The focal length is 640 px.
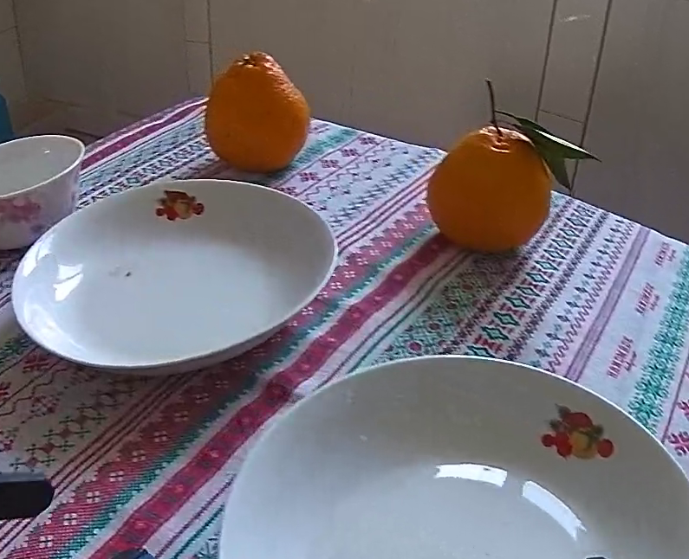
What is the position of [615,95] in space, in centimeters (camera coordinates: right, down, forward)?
(41.6, -30.6, 93.0)

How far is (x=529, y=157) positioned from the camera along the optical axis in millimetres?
375

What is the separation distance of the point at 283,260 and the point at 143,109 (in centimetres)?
135.5

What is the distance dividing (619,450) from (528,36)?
0.89m

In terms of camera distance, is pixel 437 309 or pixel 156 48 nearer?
pixel 437 309

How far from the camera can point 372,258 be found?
398 mm

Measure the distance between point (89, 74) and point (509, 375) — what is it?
1674 mm

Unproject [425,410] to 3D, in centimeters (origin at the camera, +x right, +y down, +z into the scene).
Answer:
(3.3, 5.4, 26.1)

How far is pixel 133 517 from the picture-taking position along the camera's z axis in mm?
238

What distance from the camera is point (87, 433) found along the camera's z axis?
0.908 ft

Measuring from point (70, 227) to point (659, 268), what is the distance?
38.7cm

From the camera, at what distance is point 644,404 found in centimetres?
30.3

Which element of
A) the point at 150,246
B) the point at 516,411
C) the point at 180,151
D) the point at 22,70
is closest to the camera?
the point at 516,411

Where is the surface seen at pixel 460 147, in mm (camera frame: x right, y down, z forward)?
(69, -82, 387)

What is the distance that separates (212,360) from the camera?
0.28 meters

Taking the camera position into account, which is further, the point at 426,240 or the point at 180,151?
the point at 180,151

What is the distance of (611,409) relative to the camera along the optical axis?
24.5 cm

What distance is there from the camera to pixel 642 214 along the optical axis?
39.03 inches

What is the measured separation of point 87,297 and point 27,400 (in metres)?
0.08

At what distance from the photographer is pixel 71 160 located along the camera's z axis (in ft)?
1.39

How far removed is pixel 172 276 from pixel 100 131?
59.75 inches

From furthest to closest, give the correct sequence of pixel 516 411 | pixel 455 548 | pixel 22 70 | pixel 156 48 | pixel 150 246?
pixel 22 70 > pixel 156 48 > pixel 150 246 > pixel 516 411 > pixel 455 548

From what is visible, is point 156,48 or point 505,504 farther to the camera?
point 156,48
